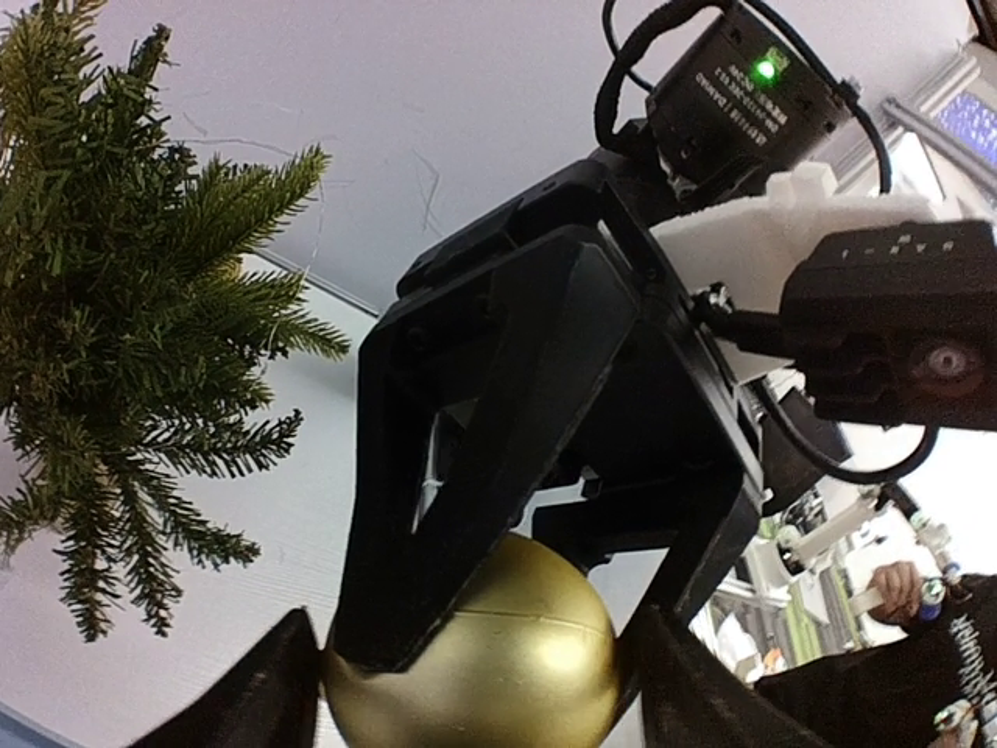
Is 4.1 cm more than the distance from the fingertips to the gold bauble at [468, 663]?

yes

